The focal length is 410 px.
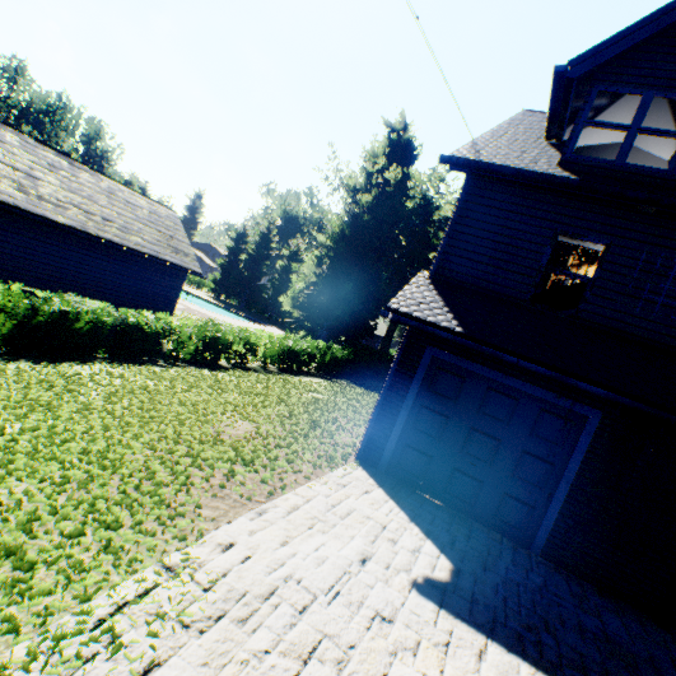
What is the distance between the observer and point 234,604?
3.84 metres

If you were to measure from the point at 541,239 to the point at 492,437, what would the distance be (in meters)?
4.10

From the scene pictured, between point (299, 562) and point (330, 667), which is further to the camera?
point (299, 562)

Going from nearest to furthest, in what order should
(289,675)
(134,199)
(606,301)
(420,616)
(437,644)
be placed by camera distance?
(289,675) → (437,644) → (420,616) → (606,301) → (134,199)

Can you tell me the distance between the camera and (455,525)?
24.9 ft

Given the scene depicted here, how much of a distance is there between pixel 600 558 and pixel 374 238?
1352 inches

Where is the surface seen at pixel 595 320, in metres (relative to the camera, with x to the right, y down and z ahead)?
(4.88, -0.33, 7.70)

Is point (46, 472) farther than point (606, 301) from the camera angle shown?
No

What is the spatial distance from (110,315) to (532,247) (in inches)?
461

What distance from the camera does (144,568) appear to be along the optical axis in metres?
3.94

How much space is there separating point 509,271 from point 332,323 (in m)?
32.0

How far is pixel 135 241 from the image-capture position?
1601 cm

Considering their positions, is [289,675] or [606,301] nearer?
[289,675]

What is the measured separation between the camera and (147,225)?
56.7ft

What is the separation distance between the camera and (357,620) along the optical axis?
4.13 metres

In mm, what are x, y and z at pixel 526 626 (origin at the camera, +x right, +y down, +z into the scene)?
(2462, 3774, 5153)

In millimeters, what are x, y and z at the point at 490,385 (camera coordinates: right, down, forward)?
(3158, 984, 8340)

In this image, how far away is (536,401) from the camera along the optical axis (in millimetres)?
7970

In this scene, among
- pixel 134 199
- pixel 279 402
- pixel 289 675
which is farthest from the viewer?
pixel 134 199

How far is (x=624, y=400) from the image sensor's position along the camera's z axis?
6.18m

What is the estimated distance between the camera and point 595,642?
213 inches

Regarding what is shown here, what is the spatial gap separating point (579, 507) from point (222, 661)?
690 cm

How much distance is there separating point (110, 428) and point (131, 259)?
34.9 ft
